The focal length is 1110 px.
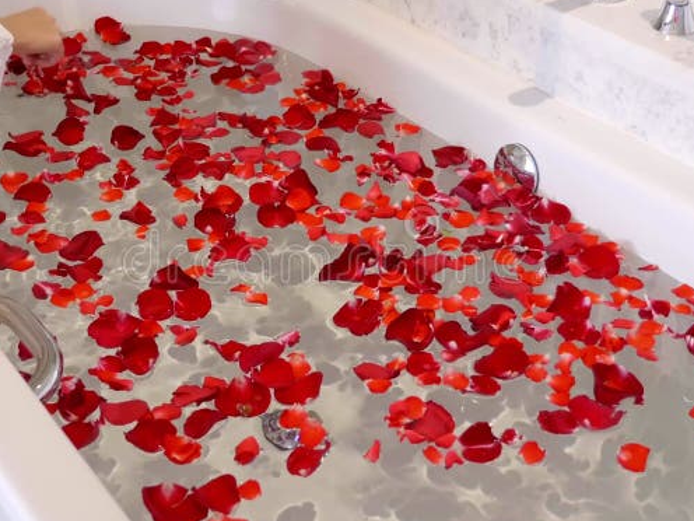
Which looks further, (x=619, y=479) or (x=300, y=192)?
(x=300, y=192)

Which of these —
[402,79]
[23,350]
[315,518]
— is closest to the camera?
[315,518]

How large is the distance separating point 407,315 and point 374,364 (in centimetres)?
9

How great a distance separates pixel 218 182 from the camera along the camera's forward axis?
1.88m

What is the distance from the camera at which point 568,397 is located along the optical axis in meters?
1.44

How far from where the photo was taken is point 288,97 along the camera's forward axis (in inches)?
81.9

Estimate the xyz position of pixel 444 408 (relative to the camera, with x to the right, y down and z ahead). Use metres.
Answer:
(0.13, 0.19, 1.44)

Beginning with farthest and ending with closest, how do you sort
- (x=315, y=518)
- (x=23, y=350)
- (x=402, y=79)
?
1. (x=402, y=79)
2. (x=23, y=350)
3. (x=315, y=518)

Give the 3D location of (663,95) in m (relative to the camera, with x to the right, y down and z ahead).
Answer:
(0.45, -0.23, 1.57)

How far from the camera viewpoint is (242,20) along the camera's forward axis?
223 centimetres

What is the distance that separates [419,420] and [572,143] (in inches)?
19.9

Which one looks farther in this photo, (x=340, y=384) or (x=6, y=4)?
(x=6, y=4)

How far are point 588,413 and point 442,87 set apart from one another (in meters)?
0.67

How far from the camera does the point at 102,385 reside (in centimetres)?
149

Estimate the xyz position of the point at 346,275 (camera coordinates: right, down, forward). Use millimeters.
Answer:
(-1, 22, 1663)

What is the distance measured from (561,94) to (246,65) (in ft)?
2.26

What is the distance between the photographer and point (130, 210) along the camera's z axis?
5.95 ft

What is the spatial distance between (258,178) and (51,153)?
38cm

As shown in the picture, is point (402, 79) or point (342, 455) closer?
point (342, 455)

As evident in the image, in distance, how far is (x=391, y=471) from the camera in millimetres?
1364

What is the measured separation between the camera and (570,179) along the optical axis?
1.67 metres

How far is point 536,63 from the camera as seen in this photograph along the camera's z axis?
1.78m

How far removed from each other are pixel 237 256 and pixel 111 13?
32.4 inches
